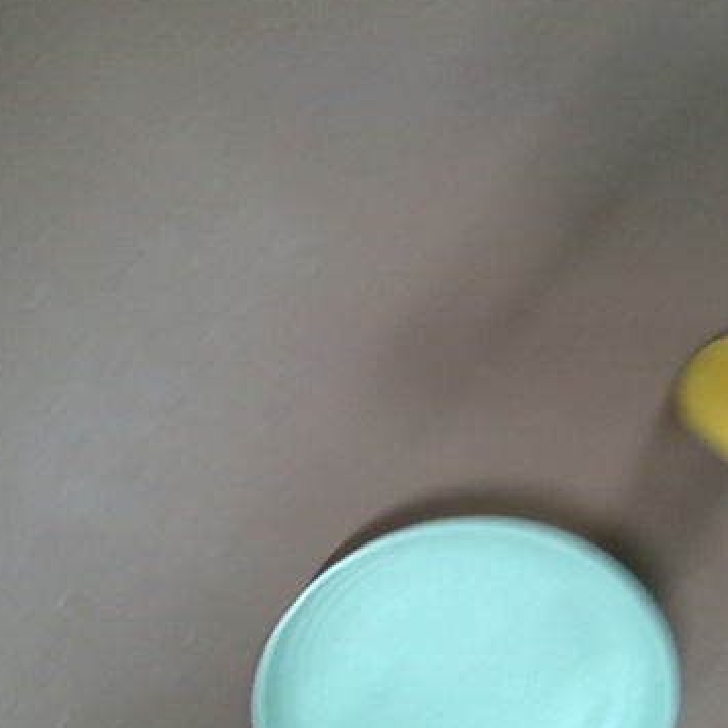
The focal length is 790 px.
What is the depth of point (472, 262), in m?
0.327
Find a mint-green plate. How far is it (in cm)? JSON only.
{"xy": [447, 684], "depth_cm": 38.8}
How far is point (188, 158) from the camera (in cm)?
30.9
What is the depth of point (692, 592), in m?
0.384
